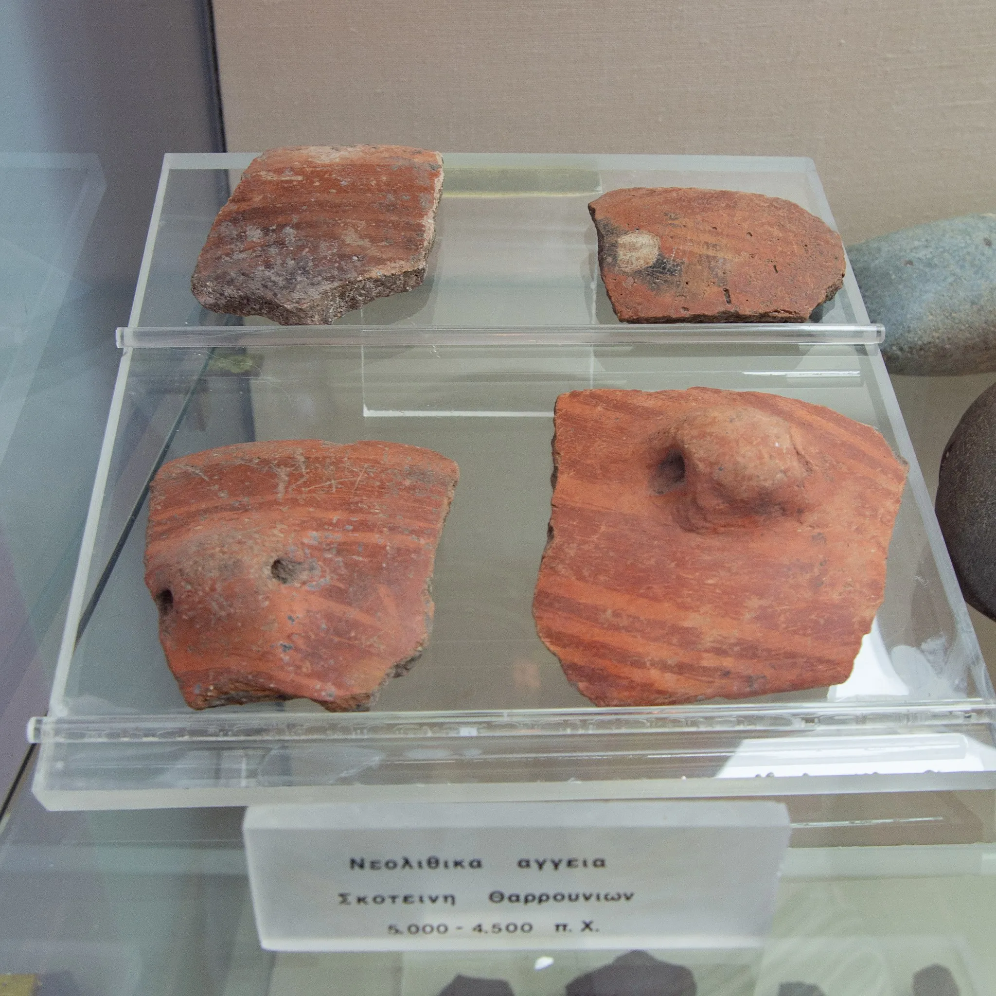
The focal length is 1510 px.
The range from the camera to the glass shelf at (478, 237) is 506 mm.
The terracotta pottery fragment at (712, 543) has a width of 93 mm.
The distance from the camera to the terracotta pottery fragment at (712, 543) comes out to 387 mm.
